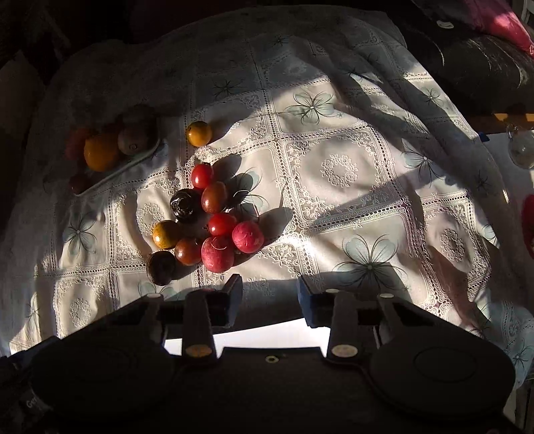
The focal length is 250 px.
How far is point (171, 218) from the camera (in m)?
0.315
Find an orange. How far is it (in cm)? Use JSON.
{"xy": [100, 150], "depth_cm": 31.0}
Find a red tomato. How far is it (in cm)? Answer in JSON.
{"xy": [203, 172], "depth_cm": 30.0}
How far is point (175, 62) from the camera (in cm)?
47.6
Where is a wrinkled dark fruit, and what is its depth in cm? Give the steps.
Pixel: (186, 207)
Endpoints: (184, 188), (187, 223)
Apparent span = √((187 − 184)² + (223 − 188)²) = 35 px
Real span ≈ 4.3 cm
Depth = focal length × real span ÷ apparent span = 250 × 4.3 ÷ 35 = 30.7 cm
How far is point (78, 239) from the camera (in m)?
0.299
